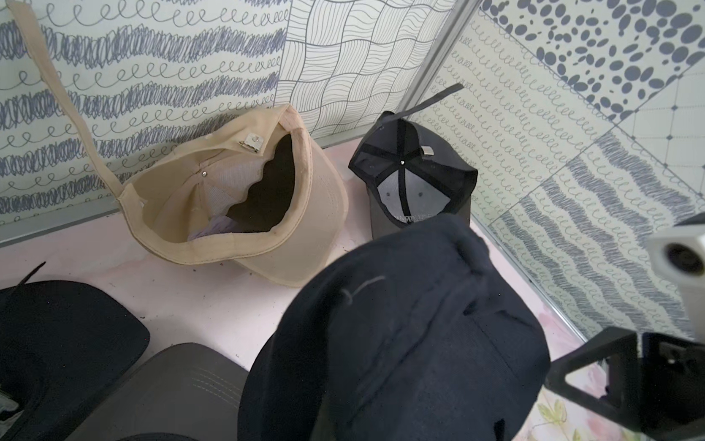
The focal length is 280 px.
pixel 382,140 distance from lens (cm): 53.8
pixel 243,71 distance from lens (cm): 36.4
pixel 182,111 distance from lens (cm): 35.0
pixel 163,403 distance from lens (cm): 24.8
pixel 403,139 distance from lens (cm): 54.3
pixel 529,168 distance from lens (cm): 59.0
